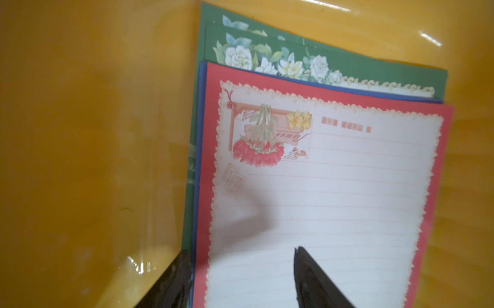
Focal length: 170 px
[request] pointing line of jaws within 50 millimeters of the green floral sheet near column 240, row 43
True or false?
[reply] false
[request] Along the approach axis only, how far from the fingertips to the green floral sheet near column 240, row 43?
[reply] approximately 4.5 centimeters
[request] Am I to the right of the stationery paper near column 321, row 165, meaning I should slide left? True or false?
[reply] false
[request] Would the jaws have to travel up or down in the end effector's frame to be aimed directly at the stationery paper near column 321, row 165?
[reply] up
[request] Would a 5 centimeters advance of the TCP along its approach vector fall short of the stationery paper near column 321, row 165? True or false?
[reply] false
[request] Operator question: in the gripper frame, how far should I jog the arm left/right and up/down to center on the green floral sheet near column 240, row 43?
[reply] 0.1 centimeters left, 9.7 centimeters up
